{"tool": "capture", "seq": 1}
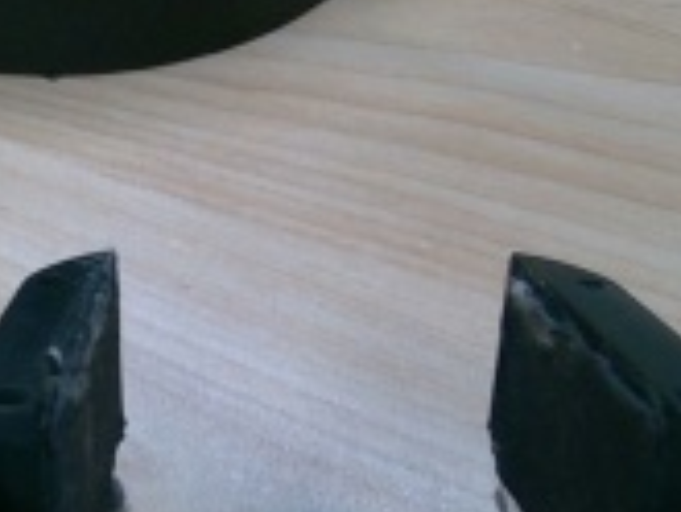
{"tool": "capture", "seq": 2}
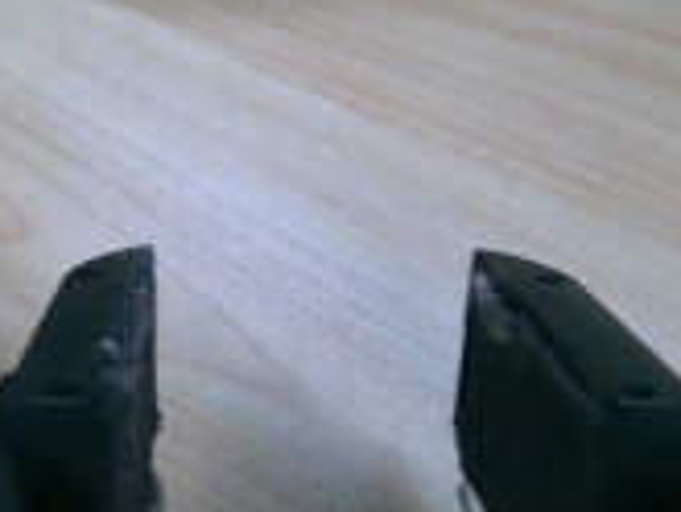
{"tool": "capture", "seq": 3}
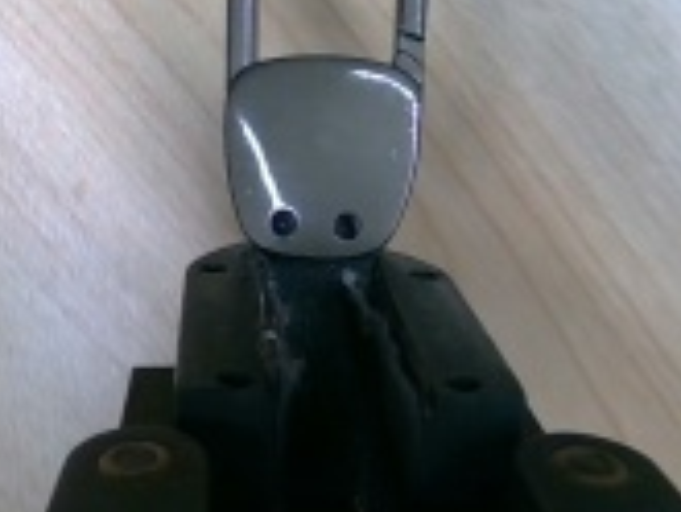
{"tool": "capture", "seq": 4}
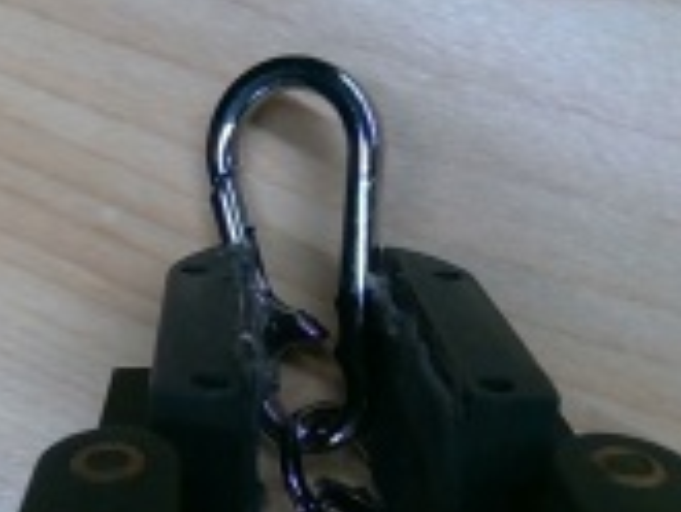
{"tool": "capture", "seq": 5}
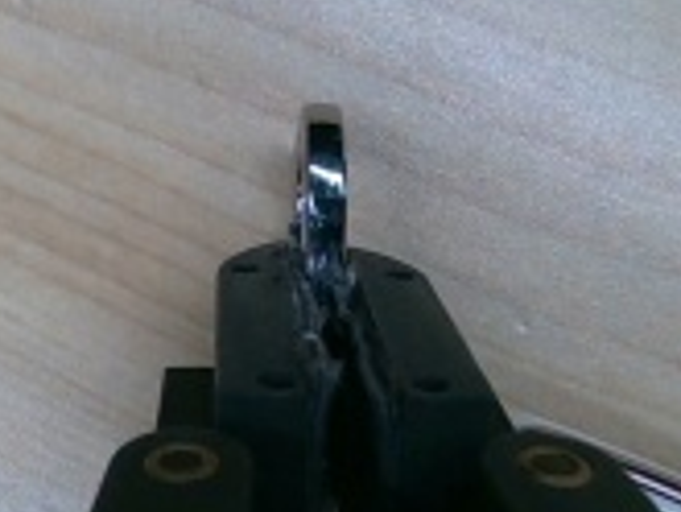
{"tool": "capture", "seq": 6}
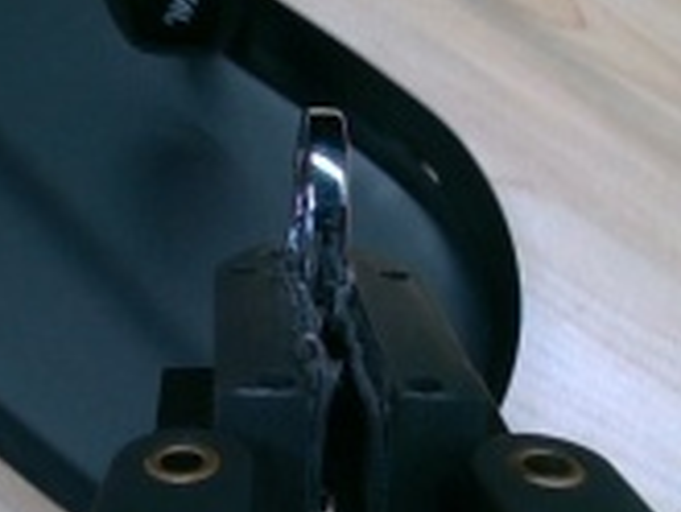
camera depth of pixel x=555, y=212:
29.7 cm
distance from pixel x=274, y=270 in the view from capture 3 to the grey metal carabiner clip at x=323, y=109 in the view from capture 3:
1.8 cm
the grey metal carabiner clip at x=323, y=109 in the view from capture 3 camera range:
9.3 cm
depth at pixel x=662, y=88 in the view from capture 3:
12.6 cm
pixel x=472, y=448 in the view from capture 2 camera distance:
10.9 cm
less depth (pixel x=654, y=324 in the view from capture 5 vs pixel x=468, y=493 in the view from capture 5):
Pixel x=468, y=493 in the view from capture 5
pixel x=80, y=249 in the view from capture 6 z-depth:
27.5 cm
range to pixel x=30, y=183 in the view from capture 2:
14.1 cm
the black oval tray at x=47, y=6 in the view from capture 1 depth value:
16.6 cm
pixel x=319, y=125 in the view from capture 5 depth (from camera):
10.5 cm
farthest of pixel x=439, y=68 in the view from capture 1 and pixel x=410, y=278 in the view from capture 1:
Pixel x=439, y=68 in the view from capture 1
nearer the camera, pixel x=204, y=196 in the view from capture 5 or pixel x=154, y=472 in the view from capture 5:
Pixel x=154, y=472 in the view from capture 5
